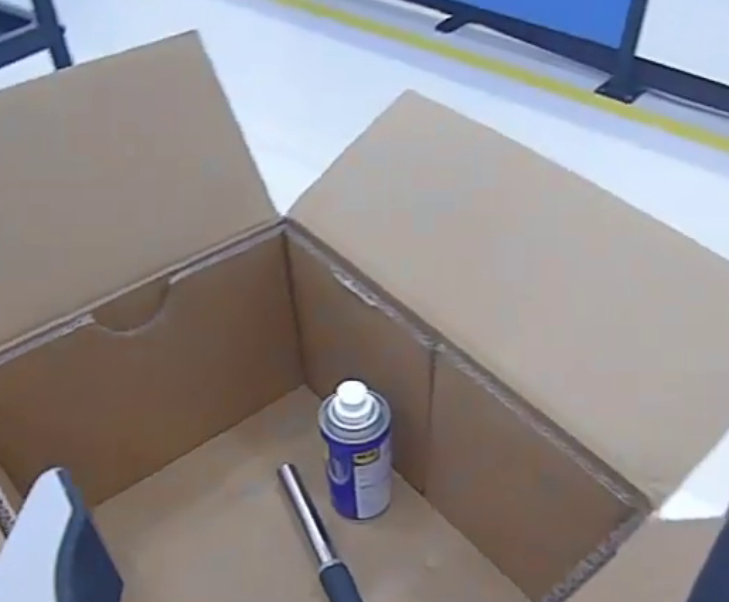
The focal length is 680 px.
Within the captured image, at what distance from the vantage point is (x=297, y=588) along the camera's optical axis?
1.430 feet

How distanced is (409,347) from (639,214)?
0.152 m

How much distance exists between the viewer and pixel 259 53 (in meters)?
2.382

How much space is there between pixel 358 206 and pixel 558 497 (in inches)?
8.31

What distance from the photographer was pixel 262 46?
242.9 cm

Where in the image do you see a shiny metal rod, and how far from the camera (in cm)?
[344, 594], 41.7 cm

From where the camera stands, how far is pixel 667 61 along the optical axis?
212.9cm

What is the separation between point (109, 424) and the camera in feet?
1.501

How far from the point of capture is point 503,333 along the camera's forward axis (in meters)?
0.359

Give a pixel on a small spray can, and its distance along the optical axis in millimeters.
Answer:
[350, 455], 421 millimeters

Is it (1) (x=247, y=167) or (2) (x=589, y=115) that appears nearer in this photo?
(1) (x=247, y=167)

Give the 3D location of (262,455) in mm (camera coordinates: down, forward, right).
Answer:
(122, 516, -78)

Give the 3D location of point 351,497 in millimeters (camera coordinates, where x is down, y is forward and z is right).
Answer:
(136, 450, -10)

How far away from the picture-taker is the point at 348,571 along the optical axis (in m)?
0.443

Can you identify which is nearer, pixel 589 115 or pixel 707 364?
pixel 707 364

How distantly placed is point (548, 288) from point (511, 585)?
208 mm

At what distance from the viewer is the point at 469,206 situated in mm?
402

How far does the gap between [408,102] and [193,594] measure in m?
0.349

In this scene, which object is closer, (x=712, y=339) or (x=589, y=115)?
(x=712, y=339)
